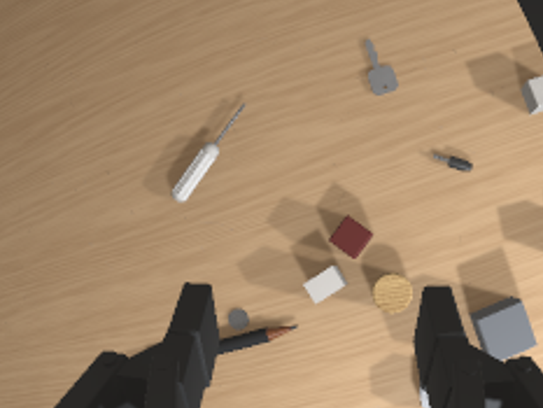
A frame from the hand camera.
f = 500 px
1. If I'm looking through this camera, how far away is the cube at pixel <350, 236>, in millimetres? Use a full sentence.
From the lens, the cube at pixel <350, 236> is about 393 mm away.
2. I want to know how far the marker at pixel <250, 339> is from the camera. (Unit: millimetres) Use a full sentence.
Along the camera's viewing axis, the marker at pixel <250, 339> is 417 mm out.
3. How far off is the plug at pixel <455, 164> from whoever took this picture, in millimetres? Use a full sentence.
The range from the camera to the plug at pixel <455, 164> is 394 mm.
4. How far off is point <127, 231> from whoever took this picture, in millimetres? Use a full sentence.
The distance from the camera to point <127, 231> comes out to 471 mm.
5. What distance separates point <346, 199> from the camera, in millimetres? Tell me briefly.
Point <346, 199> is at a depth of 423 mm.
6. Range to the cylinder at pixel <392, 292>, in millimetres? Use a full sentence.
The camera sees the cylinder at pixel <392, 292> at a depth of 384 mm.
7. Estimate depth: the block at pixel <325, 283>. (Unit: millimetres) Use a full sentence.
The camera depth at the block at pixel <325, 283> is 393 mm.
